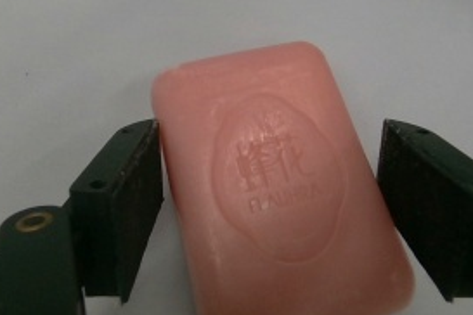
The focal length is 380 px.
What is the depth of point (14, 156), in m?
0.121
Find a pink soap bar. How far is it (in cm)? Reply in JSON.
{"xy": [298, 262], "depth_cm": 7.7}
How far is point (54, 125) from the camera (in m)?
0.126
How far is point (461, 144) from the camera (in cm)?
13.1
